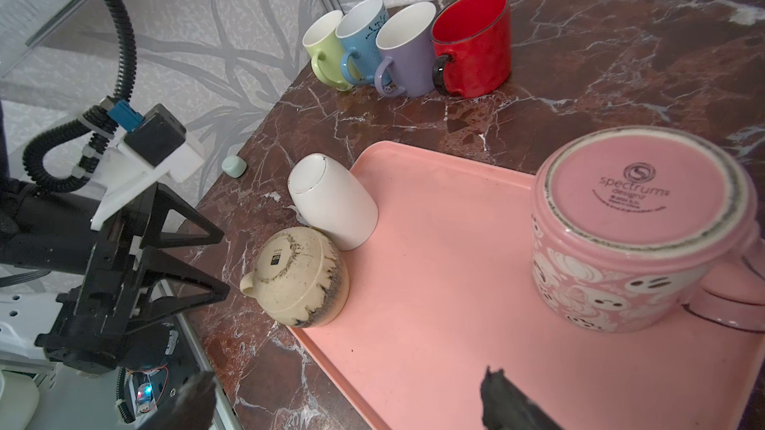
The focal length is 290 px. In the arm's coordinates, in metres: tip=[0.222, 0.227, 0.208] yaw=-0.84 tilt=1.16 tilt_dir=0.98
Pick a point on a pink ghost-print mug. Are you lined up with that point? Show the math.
Pink ghost-print mug: at (649, 243)
Where the gripper would land, going straight down: (466, 423)
Error right in the picture ≈ 0.119 m
Error up in the picture ≈ 0.057 m
Picture right, in the arm's axes = (cos(yaw), sin(yaw)) = (cos(-0.84), sin(-0.84)) = (0.667, -0.745)
Picture up, in the arm's axes = (-sin(yaw), cos(yaw)) = (0.745, 0.667)
Move = error right × picture right + error up × picture up = 0.119 × (0.667, -0.745) + 0.057 × (0.745, 0.667) = (0.122, -0.051) m
Target = tip + move = (0.222, 0.227) + (0.122, -0.051) = (0.344, 0.176) m
Length of the move = √(0.122² + (-0.051)²) = 0.132 m
Lined up (within 0.02 m)? 0.132 ≥ 0.02, so no
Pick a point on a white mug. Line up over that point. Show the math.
White mug: at (336, 207)
Where the gripper would land, going straight down: (466, 423)
Error right in the picture ≈ -0.082 m
Error up in the picture ≈ 0.184 m
Picture right, in the arm's axes = (cos(yaw), sin(yaw)) = (cos(-0.84), sin(-0.84)) = (0.667, -0.745)
Picture up, in the arm's axes = (-sin(yaw), cos(yaw)) = (0.745, 0.667)
Move = error right × picture right + error up × picture up = -0.082 × (0.667, -0.745) + 0.184 × (0.745, 0.667) = (0.082, 0.184) m
Target = tip + move = (0.222, 0.227) + (0.082, 0.184) = (0.304, 0.411) m
Length of the move = √(0.082² + 0.184²) = 0.201 m
Already lined up (within 0.02 m)? 0.201 ≥ 0.02, so no
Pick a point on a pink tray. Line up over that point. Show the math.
Pink tray: at (446, 312)
Where the gripper would land, going straight down: (466, 423)
Error right in the picture ≈ 0.000 m
Error up in the picture ≈ 0.082 m
Picture right, in the arm's axes = (cos(yaw), sin(yaw)) = (cos(-0.84), sin(-0.84)) = (0.667, -0.745)
Picture up, in the arm's axes = (-sin(yaw), cos(yaw)) = (0.745, 0.667)
Move = error right × picture right + error up × picture up = 0.000 × (0.667, -0.745) + 0.082 × (0.745, 0.667) = (0.061, 0.055) m
Target = tip + move = (0.222, 0.227) + (0.061, 0.055) = (0.283, 0.282) m
Length of the move = √(0.061² + 0.055²) = 0.082 m
Already lined up (within 0.02 m)? 0.082 ≥ 0.02, so no
